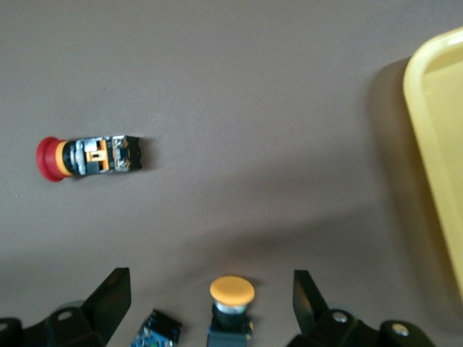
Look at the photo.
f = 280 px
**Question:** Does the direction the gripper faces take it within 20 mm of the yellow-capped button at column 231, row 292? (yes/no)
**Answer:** no

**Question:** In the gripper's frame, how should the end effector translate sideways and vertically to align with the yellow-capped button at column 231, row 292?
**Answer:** 1.0 cm to the right / 5.2 cm down

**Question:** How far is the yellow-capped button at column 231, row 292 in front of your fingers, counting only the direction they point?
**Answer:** 7.4 cm

